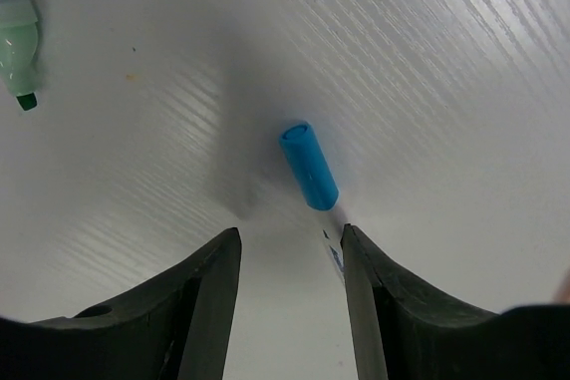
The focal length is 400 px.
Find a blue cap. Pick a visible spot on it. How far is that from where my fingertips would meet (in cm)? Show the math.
Where the fingertips would meet: at (291, 233), depth ~ 14.9 cm
Blue cap: at (299, 144), depth ~ 13.1 cm
Ahead = object depth - fingertip depth = 13.1 - 14.9 = -1.8 cm
Right of the fingertips ~ 0.3 cm
Down from the fingertips ~ -3.2 cm
Total distance = sqrt(ahead**2 + right**2 + down**2) = sqrt((-1.8)**2 + 0.3**2 + (-3.2)**2) = 3.7 cm
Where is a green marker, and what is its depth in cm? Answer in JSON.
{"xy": [9, 12], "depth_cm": 10.6}
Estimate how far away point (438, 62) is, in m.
0.12
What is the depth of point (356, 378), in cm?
21.3
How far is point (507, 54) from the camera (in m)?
0.12
